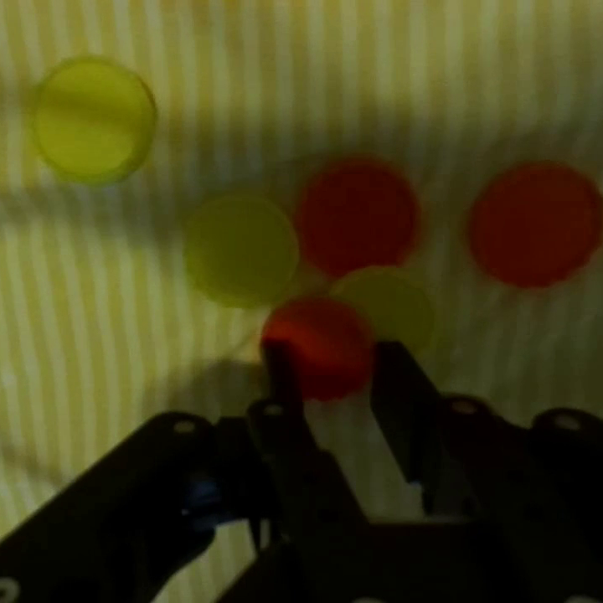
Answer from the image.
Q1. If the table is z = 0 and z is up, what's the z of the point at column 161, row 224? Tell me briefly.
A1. Its height is 0.000 metres.

